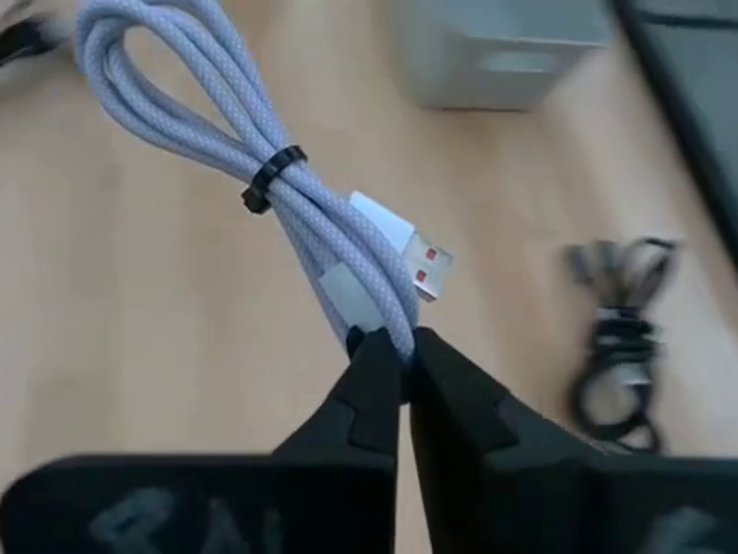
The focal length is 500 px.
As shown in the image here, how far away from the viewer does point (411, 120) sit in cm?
40.2

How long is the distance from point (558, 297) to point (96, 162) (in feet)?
1.091

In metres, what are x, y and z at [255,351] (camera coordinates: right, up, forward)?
(-0.068, -0.044, 0.296)

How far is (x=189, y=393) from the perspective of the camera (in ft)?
0.904

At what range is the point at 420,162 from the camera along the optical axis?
0.388m

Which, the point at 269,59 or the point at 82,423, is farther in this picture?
the point at 269,59

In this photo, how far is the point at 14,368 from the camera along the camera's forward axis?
0.255 meters

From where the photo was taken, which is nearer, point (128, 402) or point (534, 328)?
point (128, 402)

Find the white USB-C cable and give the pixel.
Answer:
(232,153)

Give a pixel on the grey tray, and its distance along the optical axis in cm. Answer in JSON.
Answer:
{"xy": [508, 54], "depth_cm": 35.8}

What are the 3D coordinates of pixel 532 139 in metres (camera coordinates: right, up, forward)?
(0.139, 0.117, 0.433)

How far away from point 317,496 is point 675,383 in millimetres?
414

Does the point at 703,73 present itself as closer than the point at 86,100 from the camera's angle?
No

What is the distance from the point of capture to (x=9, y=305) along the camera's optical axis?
265 mm

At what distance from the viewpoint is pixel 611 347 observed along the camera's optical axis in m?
0.346

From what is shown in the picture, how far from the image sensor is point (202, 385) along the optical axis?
0.916 ft

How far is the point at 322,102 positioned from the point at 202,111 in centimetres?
9.0

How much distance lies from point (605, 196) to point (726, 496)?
438mm

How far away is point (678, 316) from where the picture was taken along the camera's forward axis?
1.316 feet
